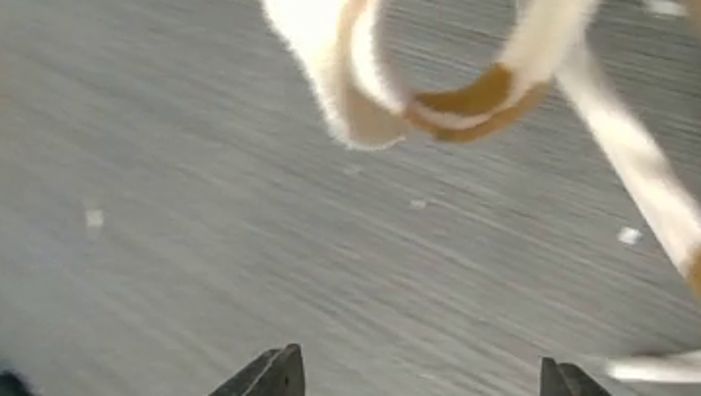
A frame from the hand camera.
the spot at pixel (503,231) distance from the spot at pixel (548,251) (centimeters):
1.8
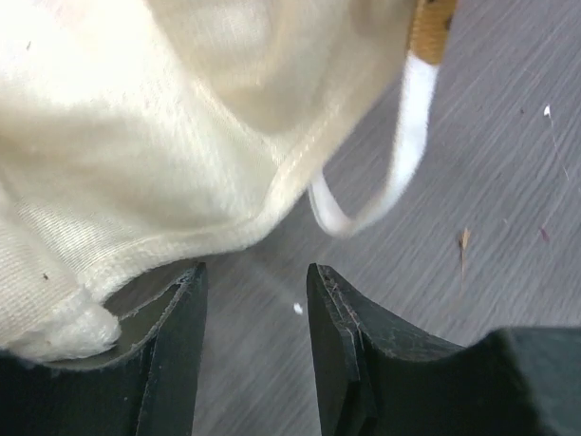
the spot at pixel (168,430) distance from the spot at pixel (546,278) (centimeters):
21.8
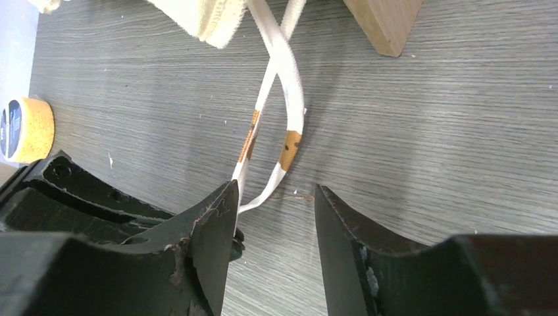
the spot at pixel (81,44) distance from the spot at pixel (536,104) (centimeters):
53.2
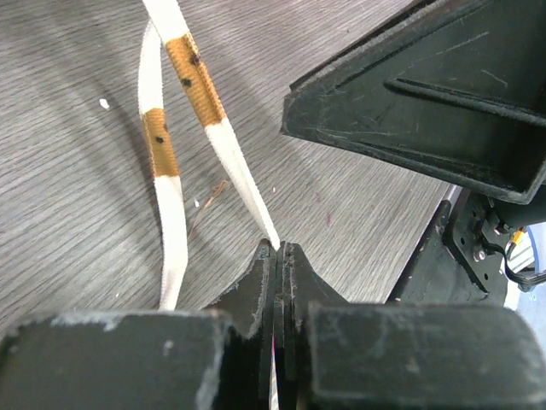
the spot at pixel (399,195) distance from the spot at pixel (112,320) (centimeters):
27.4
